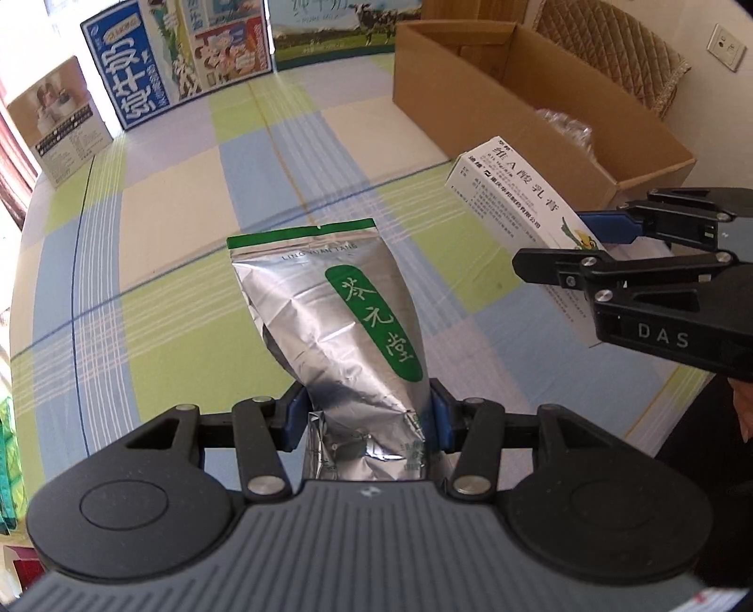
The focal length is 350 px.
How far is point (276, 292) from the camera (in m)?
0.136
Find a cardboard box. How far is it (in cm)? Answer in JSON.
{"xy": [469, 81], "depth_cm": 28.4}
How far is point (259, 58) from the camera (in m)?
0.466
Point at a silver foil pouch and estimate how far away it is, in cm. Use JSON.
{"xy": [330, 304], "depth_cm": 13.4}
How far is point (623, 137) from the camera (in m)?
0.326
